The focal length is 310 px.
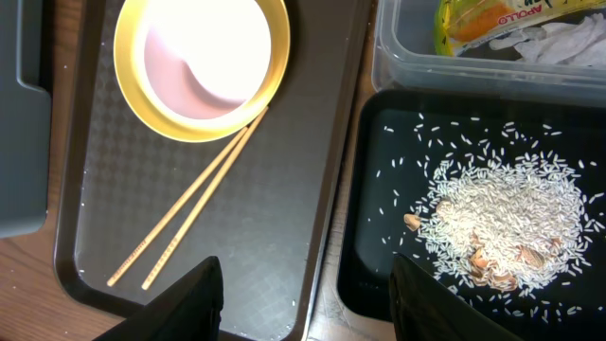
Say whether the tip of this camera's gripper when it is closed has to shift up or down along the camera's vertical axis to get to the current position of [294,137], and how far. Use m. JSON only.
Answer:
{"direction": "up", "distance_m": 0.065}

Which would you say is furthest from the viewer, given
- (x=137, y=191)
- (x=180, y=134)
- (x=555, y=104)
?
(x=137, y=191)

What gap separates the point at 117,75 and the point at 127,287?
233mm

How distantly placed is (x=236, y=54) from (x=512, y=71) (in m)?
0.232

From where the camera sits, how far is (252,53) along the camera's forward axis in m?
0.299

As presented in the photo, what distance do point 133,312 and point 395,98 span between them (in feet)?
1.169

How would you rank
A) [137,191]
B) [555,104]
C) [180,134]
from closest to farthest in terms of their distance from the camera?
[555,104]
[180,134]
[137,191]

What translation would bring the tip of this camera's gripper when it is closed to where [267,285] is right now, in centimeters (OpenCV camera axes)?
(-3.3, 8.3, 21.6)

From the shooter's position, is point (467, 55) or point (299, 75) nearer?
point (467, 55)

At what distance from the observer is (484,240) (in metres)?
0.259

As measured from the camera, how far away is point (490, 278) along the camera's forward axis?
0.873 feet

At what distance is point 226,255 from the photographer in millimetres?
319

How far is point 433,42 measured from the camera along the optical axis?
26.0 cm

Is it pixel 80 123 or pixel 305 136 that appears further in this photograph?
pixel 80 123

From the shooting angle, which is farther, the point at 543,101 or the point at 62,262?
the point at 62,262

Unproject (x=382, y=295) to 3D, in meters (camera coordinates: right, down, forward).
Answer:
(0.076, 0.117, 0.285)

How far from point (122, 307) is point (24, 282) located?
14.8 cm

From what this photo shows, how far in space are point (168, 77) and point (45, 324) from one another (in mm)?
344

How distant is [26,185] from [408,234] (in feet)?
1.374

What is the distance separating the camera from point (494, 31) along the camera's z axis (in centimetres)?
24.0

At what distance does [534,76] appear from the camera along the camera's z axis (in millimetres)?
198

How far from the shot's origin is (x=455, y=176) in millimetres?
270

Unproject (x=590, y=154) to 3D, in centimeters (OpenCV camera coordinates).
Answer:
(23.7, -1.2, 24.9)

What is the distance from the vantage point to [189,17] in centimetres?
30.0

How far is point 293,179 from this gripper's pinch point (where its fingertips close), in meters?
0.207

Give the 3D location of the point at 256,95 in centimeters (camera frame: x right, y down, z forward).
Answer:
(-4.0, -6.7, 28.0)

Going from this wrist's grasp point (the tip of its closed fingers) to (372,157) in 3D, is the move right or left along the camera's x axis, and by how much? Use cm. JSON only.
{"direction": "right", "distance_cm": 6.7}
